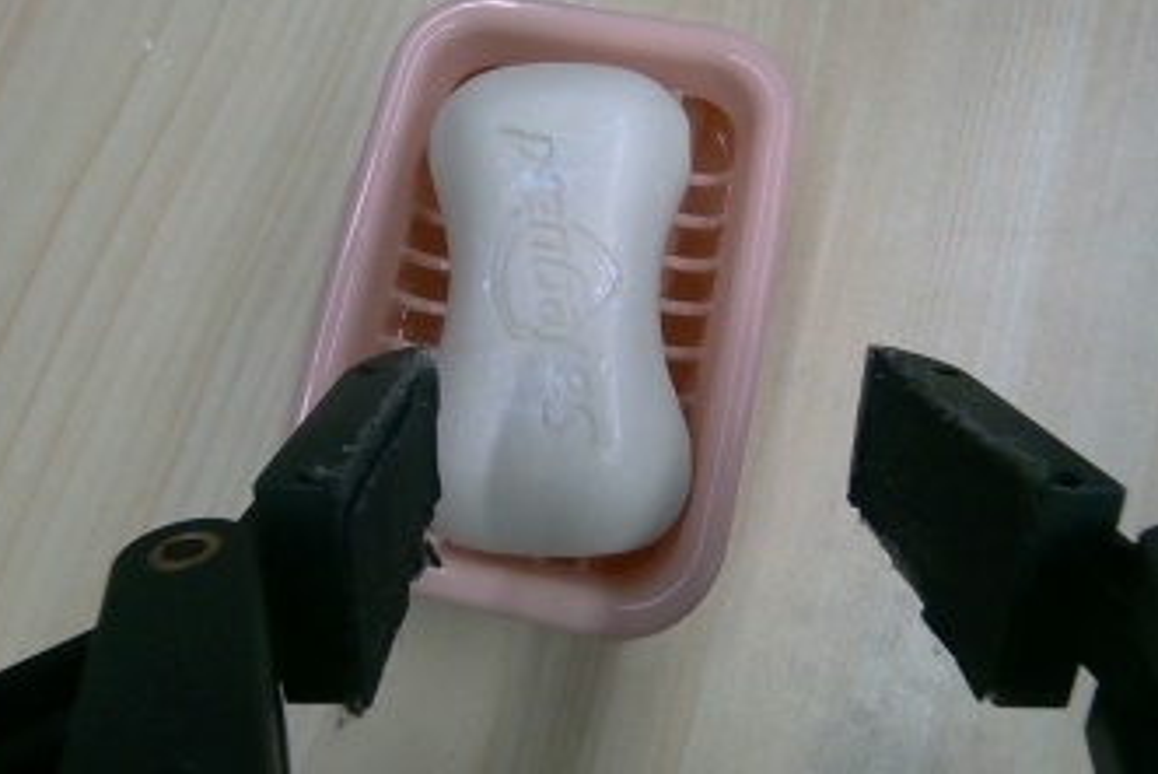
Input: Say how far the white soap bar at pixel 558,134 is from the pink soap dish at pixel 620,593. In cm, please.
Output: 8.3
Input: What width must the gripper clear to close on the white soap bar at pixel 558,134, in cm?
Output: 3.6
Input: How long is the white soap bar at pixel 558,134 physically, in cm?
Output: 8.9
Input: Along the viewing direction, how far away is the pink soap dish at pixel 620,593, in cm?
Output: 13.6
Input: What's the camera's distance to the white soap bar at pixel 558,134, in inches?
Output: 5.3
